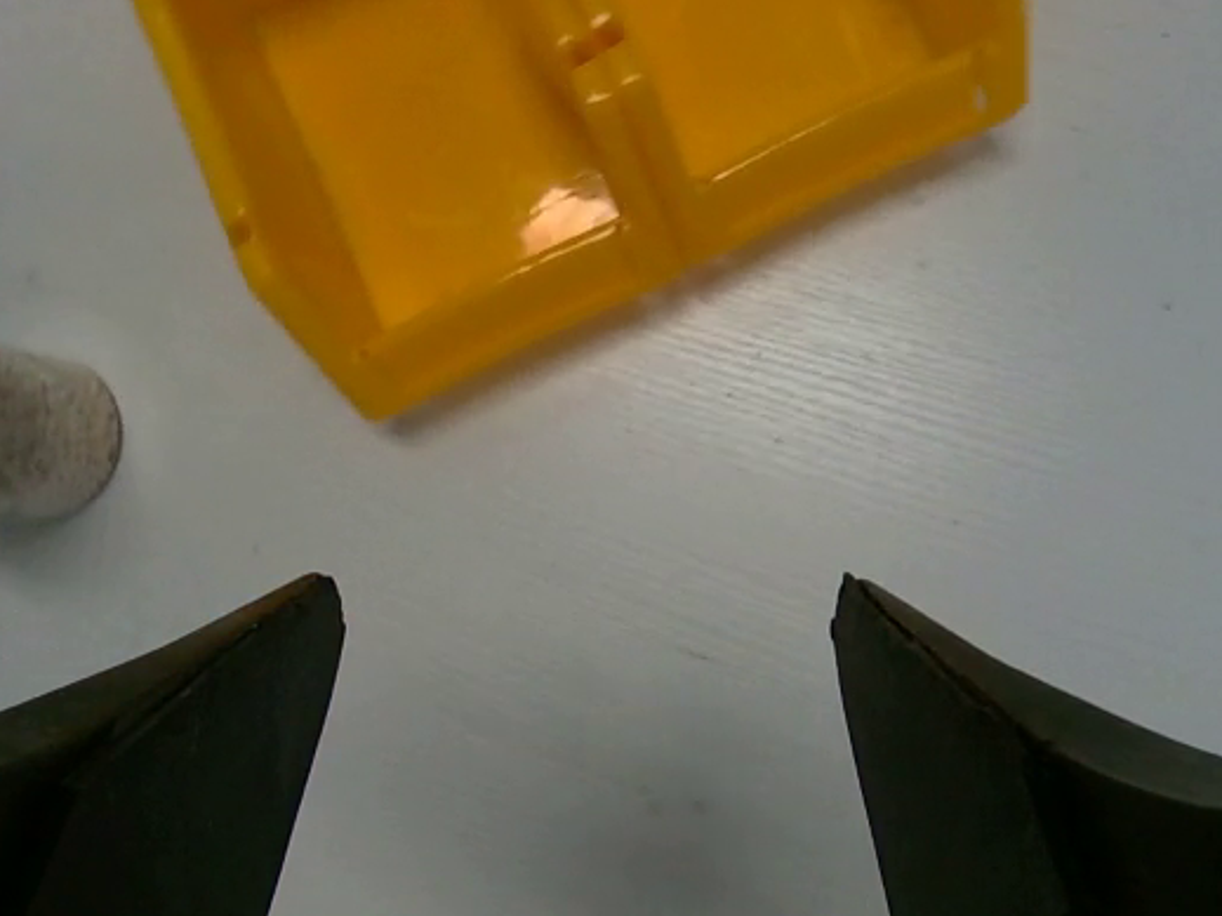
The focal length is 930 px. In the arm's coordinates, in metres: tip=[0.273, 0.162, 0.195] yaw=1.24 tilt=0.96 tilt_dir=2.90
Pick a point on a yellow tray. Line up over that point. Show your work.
Yellow tray: at (474, 128)
Where the gripper would land: (674, 577)
Gap right in the image ≈ -0.074 m
Gap up in the image ≈ 0.164 m
Image right, in the arm's axes = (cos(yaw), sin(yaw)) = (cos(1.24), sin(1.24)) = (0.325, 0.946)
Image up, in the arm's axes = (-sin(yaw), cos(yaw)) = (-0.946, 0.325)
Move = gap right × image right + gap up × image up = -0.074 × (0.325, 0.946) + 0.164 × (-0.946, 0.325) = (-0.179, -0.017) m
Goal = tip + move = (0.273, 0.162) + (-0.179, -0.017) = (0.094, 0.145) m
Length of the move = √((-0.179)² + (-0.017)²) = 0.180 m
Lined up already (within 0.02 m)? 0.180 ≥ 0.02, so no
